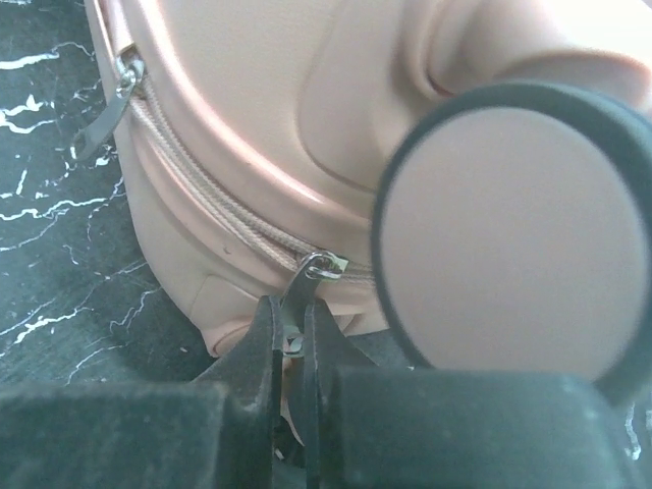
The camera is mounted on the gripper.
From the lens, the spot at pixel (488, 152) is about 76 mm away.
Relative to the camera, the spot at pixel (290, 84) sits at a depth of 107 mm.
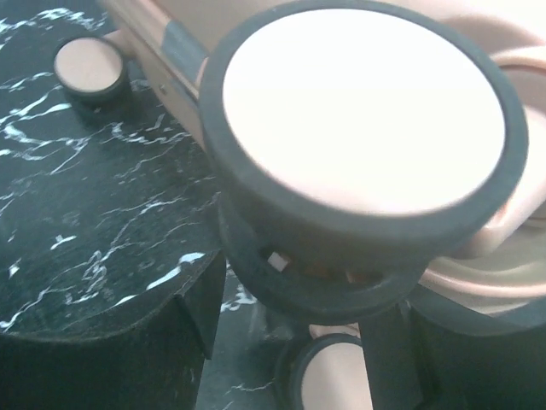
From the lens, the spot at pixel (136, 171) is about 309 mm away.
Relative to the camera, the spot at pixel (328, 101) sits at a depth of 62 mm.
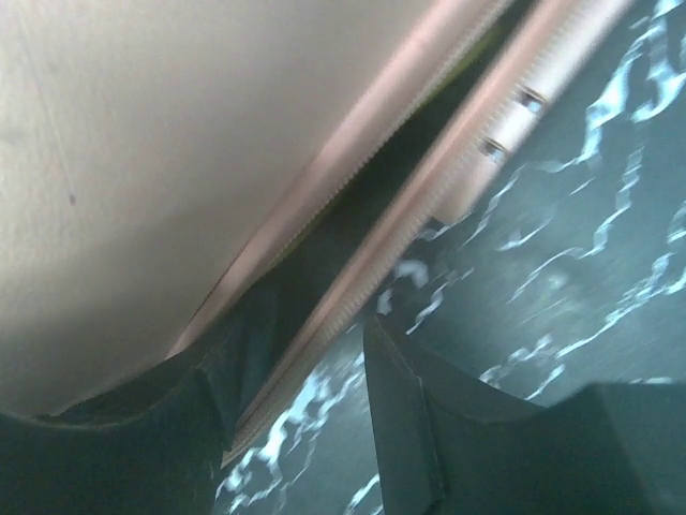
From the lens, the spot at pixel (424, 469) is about 74 mm away.
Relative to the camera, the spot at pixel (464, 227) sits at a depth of 222 mm.
